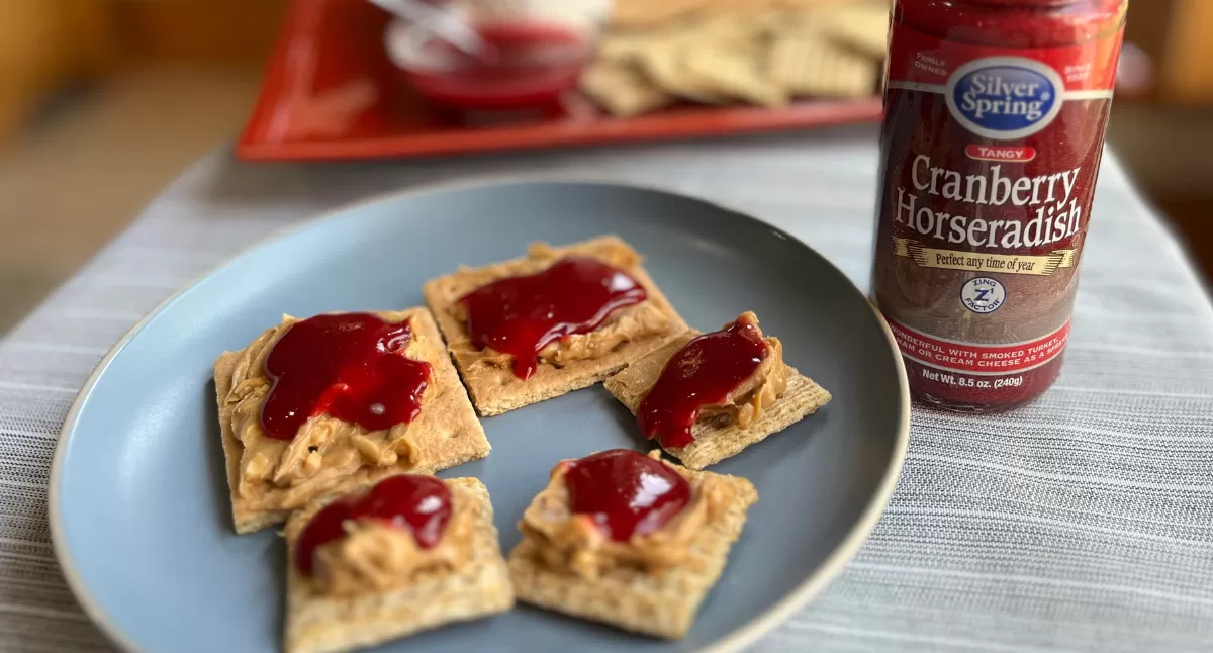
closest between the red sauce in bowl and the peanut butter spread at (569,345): the peanut butter spread
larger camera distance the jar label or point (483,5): point (483,5)
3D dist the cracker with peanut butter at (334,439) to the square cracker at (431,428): 0.025 m
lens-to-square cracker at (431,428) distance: 0.356 m
